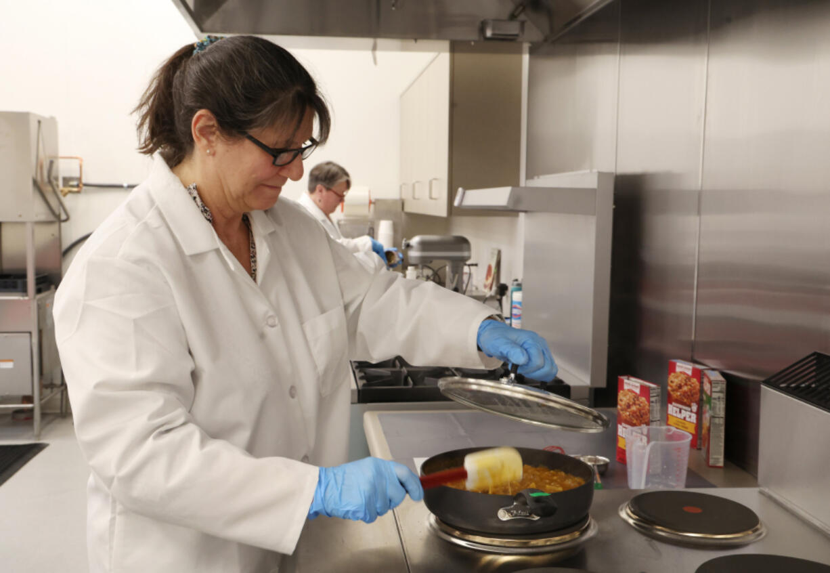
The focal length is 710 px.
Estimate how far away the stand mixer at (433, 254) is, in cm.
333.2
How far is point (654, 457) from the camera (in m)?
1.318
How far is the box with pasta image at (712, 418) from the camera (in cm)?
142.2
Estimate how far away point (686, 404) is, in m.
1.497
